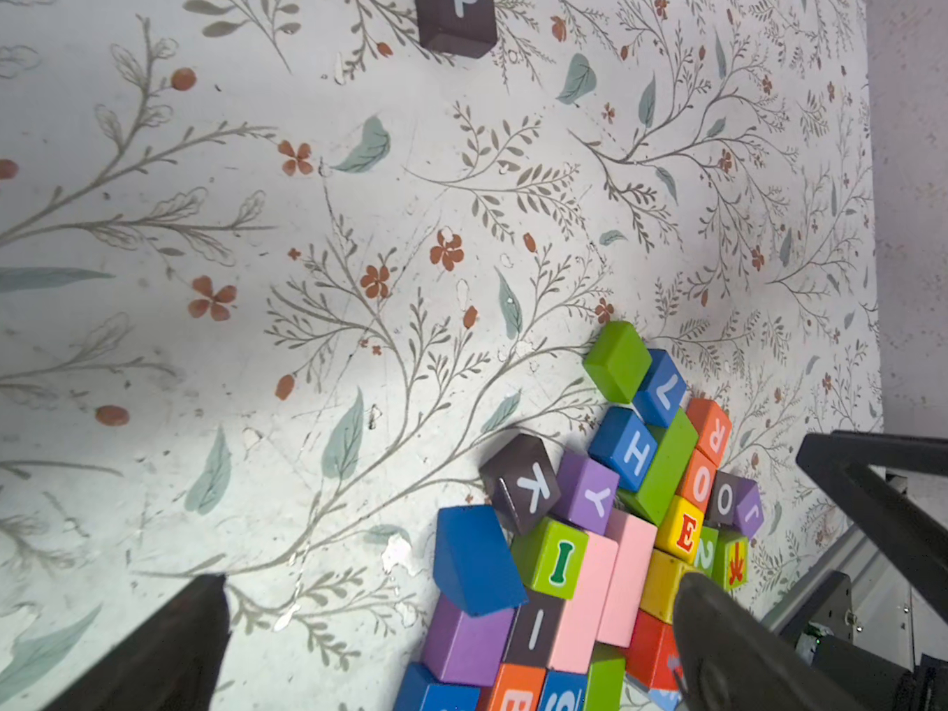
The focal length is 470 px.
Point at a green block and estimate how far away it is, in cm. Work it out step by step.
Pixel: (617, 361)
Opposite edges: (601, 393), (634, 328)
Size in pixels = √((634 − 601)² + (393 − 328)²) = 73 px
Actual size ≈ 3.7 cm
Depth = focal length × actual size ÷ size in pixels = 470 × 3.7 ÷ 73 = 23.8 cm
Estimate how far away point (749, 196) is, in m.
0.357
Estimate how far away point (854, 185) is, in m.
0.470
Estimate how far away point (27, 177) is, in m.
0.130
